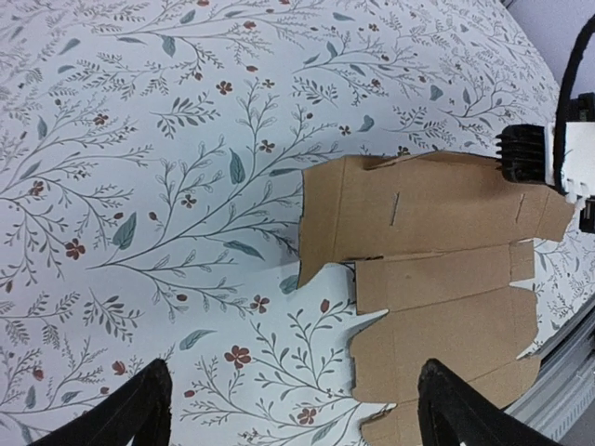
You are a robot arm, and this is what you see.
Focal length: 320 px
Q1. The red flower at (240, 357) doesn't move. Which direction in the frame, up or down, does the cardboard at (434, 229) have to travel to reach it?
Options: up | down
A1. down

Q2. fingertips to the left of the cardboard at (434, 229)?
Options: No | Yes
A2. Yes

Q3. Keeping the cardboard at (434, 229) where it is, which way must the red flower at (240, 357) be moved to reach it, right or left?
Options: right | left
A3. right

